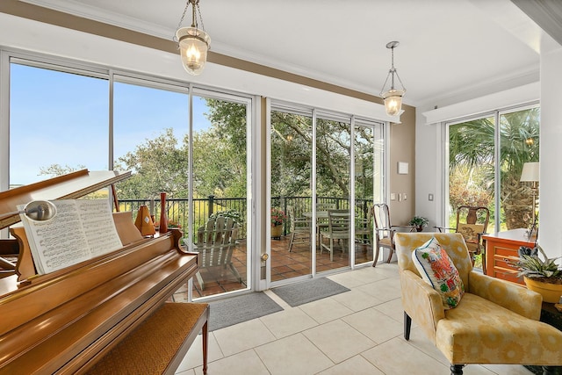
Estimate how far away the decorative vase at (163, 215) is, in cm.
189.5
